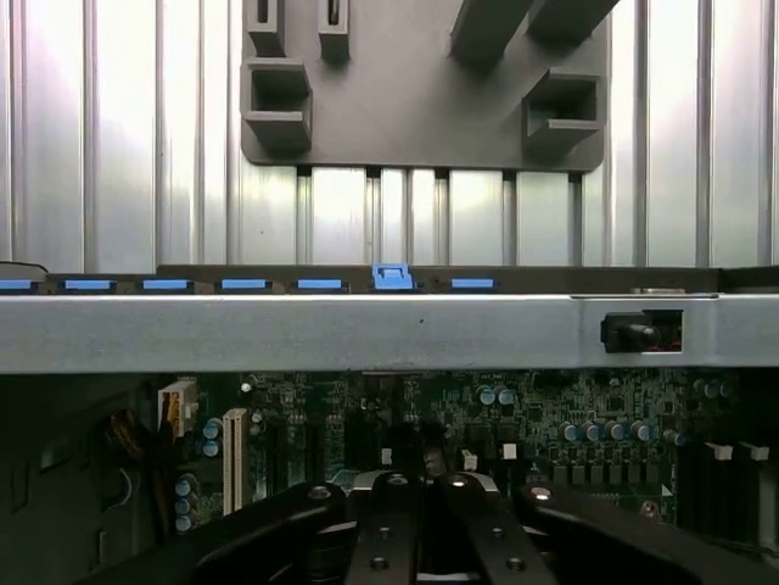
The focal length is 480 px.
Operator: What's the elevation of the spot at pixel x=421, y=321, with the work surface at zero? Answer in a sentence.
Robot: Its height is 17.3 cm.
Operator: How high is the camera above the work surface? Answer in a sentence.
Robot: It's 27.9 cm up.
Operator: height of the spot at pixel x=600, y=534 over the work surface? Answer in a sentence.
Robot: Its height is 19.3 cm.
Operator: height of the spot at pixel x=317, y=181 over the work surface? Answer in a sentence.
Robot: Its height is 0.0 cm.
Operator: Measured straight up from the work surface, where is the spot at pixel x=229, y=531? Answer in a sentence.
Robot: It's 19.1 cm up.
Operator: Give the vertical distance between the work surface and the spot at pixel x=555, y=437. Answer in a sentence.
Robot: It's 2.0 cm up.
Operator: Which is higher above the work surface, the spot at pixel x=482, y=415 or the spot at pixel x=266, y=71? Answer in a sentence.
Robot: The spot at pixel x=266, y=71 is higher.
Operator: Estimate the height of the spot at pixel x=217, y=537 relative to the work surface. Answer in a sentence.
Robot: It's 19.3 cm up.
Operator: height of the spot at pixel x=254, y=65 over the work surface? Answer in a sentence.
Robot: It's 4.5 cm up.
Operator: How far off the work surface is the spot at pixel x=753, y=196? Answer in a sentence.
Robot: It's 0.0 cm up.
